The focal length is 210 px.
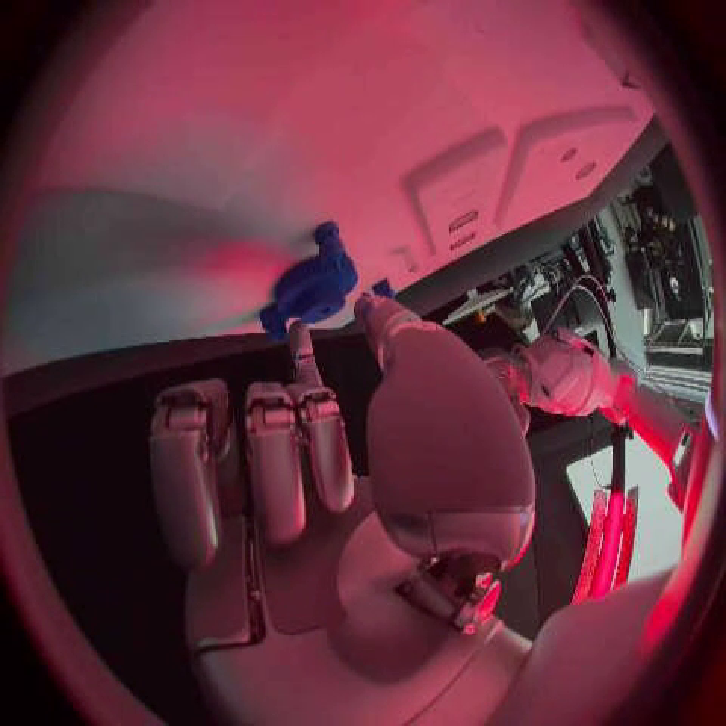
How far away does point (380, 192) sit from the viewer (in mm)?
86

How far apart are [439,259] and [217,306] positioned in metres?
0.21

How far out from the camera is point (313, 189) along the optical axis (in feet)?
0.23

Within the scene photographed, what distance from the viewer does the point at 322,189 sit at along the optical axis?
72 mm

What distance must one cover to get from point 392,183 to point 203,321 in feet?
0.44

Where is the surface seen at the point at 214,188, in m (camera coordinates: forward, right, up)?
(0.047, -0.046, 0.045)

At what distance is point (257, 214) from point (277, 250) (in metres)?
0.03

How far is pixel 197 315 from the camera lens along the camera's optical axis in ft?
0.34

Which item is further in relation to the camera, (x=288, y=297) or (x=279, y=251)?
(x=288, y=297)

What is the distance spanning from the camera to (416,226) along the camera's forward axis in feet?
0.41

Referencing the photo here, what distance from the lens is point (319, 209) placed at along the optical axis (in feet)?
0.27

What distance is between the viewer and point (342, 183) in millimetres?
72

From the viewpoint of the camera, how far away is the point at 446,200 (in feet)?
0.31

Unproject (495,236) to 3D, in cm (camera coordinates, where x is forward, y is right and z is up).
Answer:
(18.3, 15.6, 11.5)

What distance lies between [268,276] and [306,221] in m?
0.04

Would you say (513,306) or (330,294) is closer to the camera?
(330,294)

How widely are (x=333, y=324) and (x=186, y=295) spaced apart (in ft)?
0.67

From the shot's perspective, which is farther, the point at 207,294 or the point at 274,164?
the point at 207,294

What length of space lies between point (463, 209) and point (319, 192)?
9.4 cm

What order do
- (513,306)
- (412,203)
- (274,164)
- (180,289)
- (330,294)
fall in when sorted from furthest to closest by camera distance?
(513,306)
(330,294)
(412,203)
(180,289)
(274,164)

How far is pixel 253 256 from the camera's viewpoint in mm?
88

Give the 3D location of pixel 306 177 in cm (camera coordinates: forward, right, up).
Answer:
(6.3, -1.9, 5.6)

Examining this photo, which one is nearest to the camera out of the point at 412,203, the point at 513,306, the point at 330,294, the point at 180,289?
the point at 180,289
